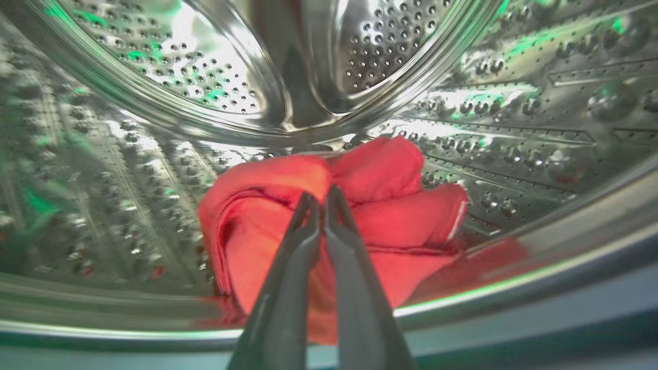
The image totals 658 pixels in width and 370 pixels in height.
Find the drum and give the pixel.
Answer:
(206,77)

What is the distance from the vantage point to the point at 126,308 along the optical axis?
14.6 cm

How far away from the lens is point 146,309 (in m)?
0.147

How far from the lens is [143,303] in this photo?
0.485ft

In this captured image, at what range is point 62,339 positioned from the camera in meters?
0.120

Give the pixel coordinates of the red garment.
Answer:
(390, 216)
